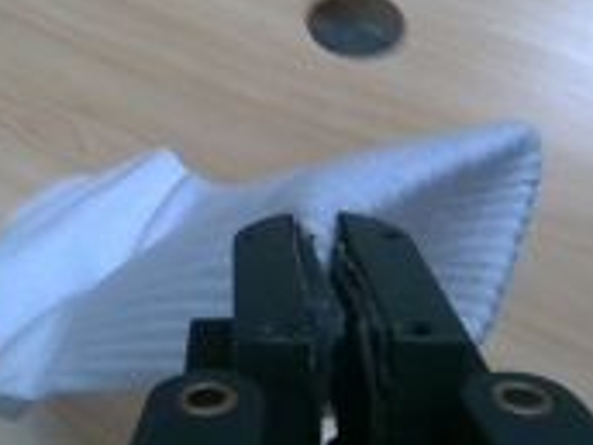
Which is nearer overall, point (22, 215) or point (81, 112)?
point (22, 215)

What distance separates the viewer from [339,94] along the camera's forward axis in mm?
355

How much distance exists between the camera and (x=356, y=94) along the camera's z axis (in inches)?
14.02

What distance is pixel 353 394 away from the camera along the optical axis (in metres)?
0.09

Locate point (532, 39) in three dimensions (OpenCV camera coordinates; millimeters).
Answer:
(117, -91, 383)

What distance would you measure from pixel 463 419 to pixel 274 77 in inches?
11.85

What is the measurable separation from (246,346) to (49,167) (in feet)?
0.88

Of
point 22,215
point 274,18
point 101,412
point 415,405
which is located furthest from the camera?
point 274,18

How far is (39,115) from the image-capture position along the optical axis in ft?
1.11

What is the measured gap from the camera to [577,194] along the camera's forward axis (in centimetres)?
33.6

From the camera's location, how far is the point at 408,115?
13.88 inches

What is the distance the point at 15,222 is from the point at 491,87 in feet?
0.74

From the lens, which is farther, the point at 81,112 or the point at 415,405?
the point at 81,112

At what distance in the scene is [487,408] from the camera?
2.78 inches

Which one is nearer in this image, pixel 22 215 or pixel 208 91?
pixel 22 215

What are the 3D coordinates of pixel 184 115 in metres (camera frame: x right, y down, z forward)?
(-0.052, -0.049, 0.342)

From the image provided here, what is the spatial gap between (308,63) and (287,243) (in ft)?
0.88

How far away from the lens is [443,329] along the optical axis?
0.259ft

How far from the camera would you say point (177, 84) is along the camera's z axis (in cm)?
35.2

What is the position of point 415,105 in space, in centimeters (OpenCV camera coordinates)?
(5.5, -5.5, 35.5)

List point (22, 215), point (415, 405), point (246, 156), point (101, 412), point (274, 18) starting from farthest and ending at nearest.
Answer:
point (274, 18), point (246, 156), point (22, 215), point (101, 412), point (415, 405)

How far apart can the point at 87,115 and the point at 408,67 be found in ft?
0.51

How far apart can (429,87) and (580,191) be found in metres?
0.08
